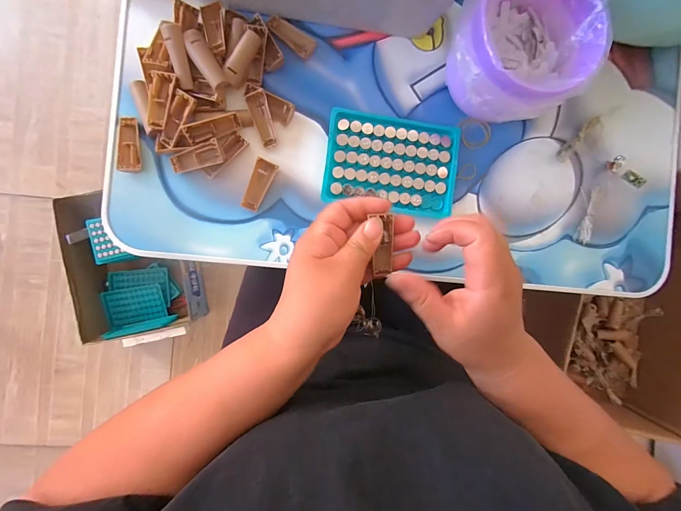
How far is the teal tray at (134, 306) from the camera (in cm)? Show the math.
Endpoints: (104, 311), (164, 296)
True span ~ 14.4 cm
Span in pixels = sqrt((164 - 104)**2 + (311 - 296)**2) = 62 px
Focal length ~ 320 px
Distance from the camera = focal length * true span / span in pixels = 320 * 14.4 / 62 = 74.3 cm
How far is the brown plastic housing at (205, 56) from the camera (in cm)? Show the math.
Endpoints: (186, 30), (221, 88)
True span ~ 6.1 cm
Span in pixels = sqrt((221 - 186)**2 + (88 - 30)**2) = 68 px
Distance from the camera = focal length * true span / span in pixels = 320 * 6.1 / 68 = 28.7 cm
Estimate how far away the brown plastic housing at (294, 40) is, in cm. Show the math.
Endpoints: (269, 17), (312, 54)
True span ~ 5.5 cm
Span in pixels = sqrt((312 - 269)**2 + (54 - 17)**2) = 57 px
Distance from the camera = focal length * true span / span in pixels = 320 * 5.5 / 57 = 30.9 cm
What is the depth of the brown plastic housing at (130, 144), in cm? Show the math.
Endpoints: (128, 117), (128, 172)
True span ~ 5.1 cm
Span in pixels = 172 - 117 = 55 px
Distance from the camera = focal length * true span / span in pixels = 320 * 5.1 / 55 = 29.7 cm
